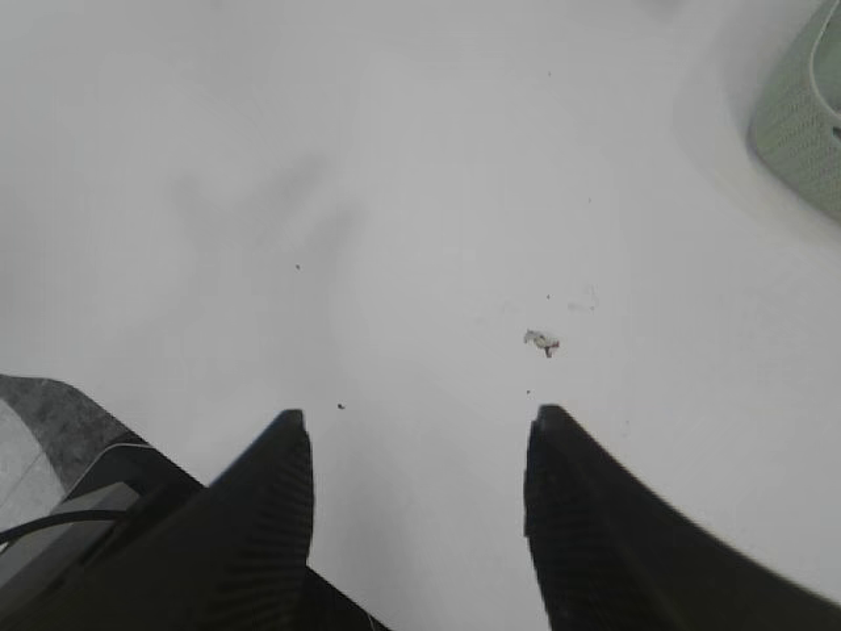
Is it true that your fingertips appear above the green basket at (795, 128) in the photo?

No

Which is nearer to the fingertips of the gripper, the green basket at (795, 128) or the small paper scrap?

The small paper scrap

